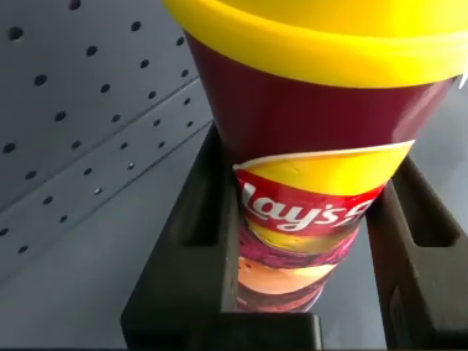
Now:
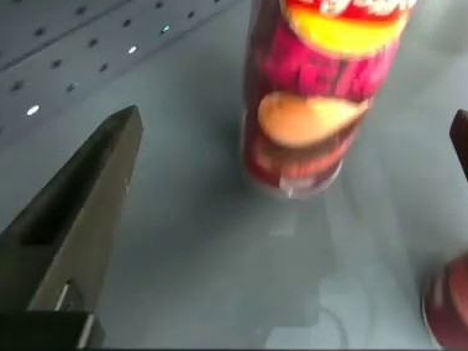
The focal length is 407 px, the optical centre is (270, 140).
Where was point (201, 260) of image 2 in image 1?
out of view
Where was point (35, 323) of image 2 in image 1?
on the gripper
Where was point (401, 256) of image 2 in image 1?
out of view
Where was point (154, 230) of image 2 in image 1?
out of view
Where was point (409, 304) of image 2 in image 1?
out of view
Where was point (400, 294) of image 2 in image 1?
out of view
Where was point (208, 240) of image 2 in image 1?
out of view
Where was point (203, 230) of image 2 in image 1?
out of view
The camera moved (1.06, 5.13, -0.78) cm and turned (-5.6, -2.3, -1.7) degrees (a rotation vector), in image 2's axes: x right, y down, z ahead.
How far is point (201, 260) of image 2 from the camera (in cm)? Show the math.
Same point in image 1: out of view, so can't triangulate
Depth by eye ≈ 23.1 cm
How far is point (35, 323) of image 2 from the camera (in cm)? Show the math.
Same point in image 1: it moves with the camera, so can't triangulate
Depth by eye ≈ 6.3 cm
